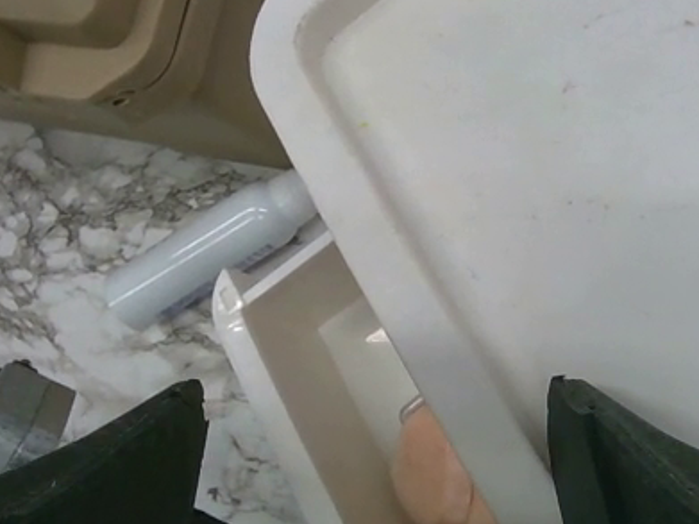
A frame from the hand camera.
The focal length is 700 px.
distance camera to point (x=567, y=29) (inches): 6.5
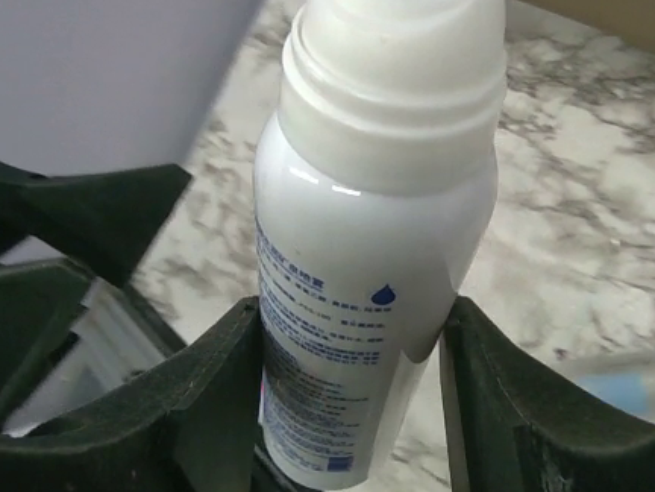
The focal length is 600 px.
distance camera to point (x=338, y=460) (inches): 6.2
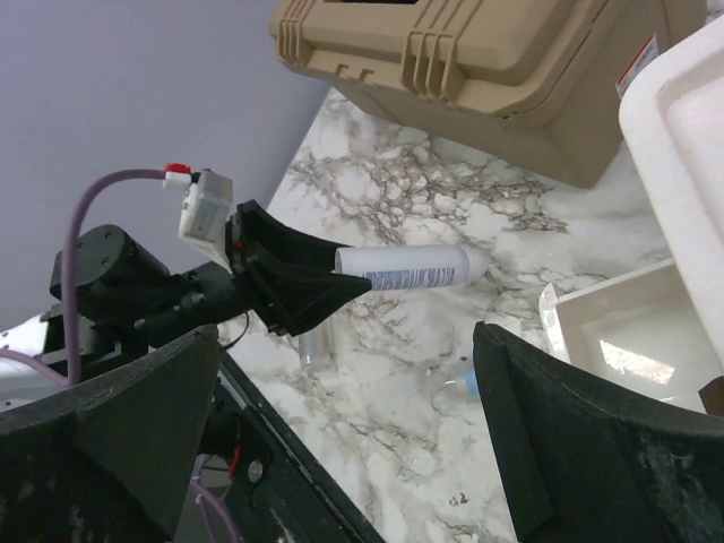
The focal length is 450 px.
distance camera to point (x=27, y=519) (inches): 2.6
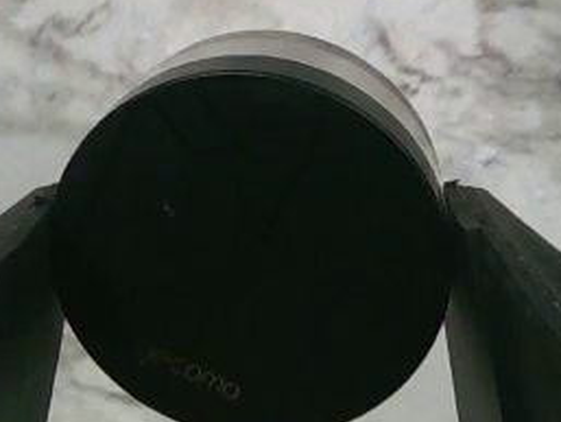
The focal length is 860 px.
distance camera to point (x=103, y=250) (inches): 5.3
